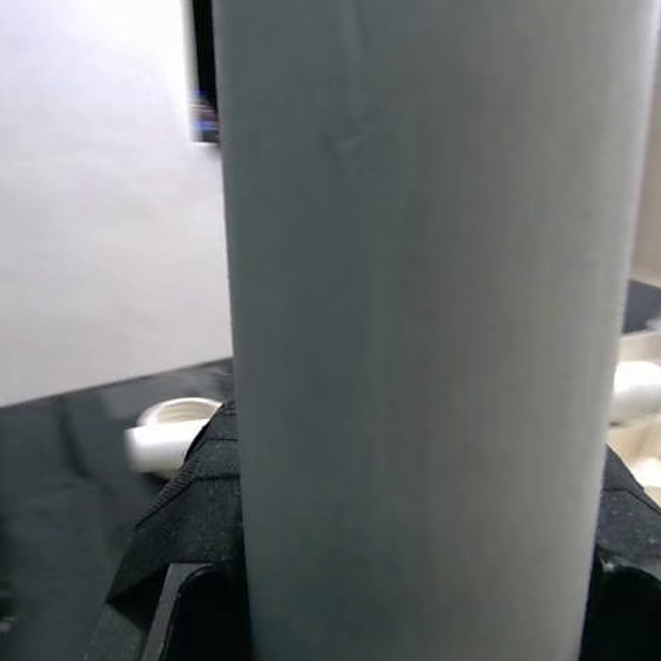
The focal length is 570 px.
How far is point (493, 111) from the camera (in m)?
0.056
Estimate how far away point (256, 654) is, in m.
0.061
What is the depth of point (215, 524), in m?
0.062
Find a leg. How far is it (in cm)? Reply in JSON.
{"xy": [435, 324], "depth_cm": 5.8}
